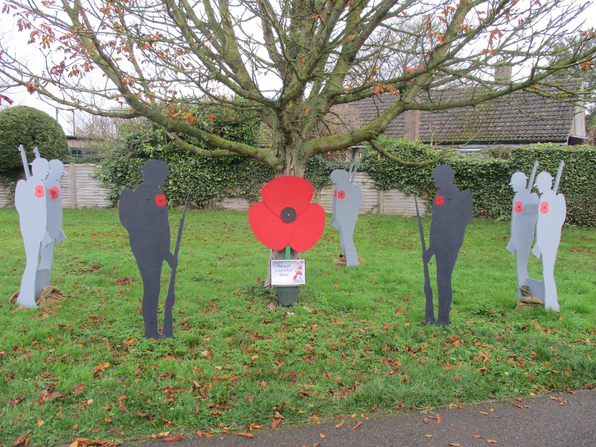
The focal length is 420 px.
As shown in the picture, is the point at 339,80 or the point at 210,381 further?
the point at 339,80

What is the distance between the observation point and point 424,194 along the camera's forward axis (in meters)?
14.0

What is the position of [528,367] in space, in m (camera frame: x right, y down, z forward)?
(2.12, 1.32, 3.82)

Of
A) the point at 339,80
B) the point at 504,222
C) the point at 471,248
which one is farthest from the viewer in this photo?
the point at 504,222

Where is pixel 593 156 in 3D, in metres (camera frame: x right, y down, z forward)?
(8.40, -1.90, 11.84)

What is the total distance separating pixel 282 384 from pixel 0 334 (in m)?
3.00

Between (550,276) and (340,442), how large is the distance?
3855 mm

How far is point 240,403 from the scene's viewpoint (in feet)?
10.4

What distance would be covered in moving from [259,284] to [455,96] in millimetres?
10491

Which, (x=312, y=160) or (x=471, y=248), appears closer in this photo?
(x=471, y=248)

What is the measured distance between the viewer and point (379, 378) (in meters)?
3.56

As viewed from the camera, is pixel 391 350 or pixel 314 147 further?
pixel 314 147

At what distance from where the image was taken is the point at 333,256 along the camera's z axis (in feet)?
28.2

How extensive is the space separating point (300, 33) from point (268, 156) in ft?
5.62

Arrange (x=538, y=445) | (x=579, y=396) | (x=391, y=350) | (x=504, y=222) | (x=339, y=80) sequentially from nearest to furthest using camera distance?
1. (x=538, y=445)
2. (x=579, y=396)
3. (x=391, y=350)
4. (x=339, y=80)
5. (x=504, y=222)

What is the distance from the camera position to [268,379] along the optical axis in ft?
11.6

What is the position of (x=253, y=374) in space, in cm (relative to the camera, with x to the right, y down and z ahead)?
(-39, 130, 359)

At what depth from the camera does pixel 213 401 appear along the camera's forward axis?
3197 millimetres

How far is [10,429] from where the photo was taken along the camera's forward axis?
9.13 feet

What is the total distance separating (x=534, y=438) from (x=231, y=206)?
13215 millimetres

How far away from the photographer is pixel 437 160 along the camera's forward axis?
5.64m

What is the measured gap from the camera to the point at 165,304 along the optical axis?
13.5 ft

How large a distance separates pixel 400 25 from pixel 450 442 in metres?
5.80
